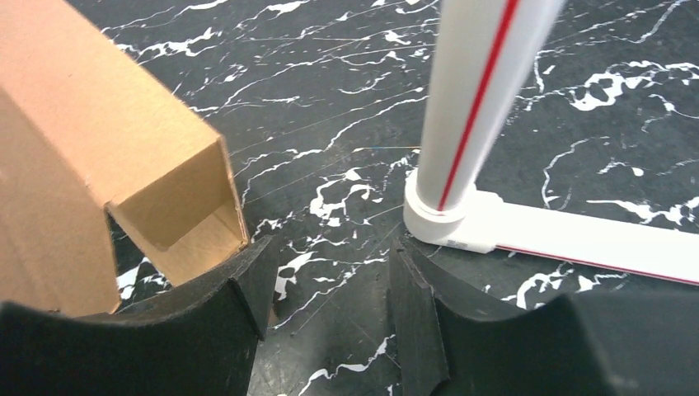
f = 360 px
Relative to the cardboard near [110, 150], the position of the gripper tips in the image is lower.
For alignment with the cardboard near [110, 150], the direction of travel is left.
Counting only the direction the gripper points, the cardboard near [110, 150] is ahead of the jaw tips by 2.6 centimeters.
